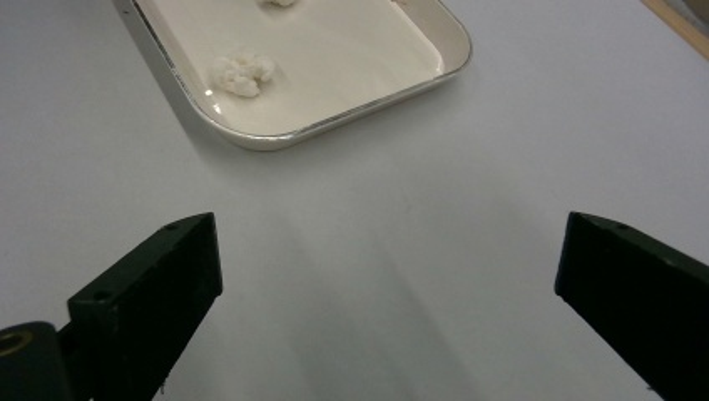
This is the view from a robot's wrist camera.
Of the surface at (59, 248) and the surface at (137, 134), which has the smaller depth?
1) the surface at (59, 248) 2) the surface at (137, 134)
1) the surface at (59, 248)
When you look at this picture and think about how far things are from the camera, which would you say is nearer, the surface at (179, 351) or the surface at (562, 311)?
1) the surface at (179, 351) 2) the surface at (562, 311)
1) the surface at (179, 351)
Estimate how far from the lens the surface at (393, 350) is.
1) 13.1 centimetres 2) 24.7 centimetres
1) 13.1 centimetres
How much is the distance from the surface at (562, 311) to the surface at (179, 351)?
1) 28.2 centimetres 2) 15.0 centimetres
2) 15.0 centimetres
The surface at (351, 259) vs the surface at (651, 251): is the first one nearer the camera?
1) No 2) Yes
1) No
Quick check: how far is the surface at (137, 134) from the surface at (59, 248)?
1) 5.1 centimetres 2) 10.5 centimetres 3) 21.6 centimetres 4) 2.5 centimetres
1) 5.1 centimetres
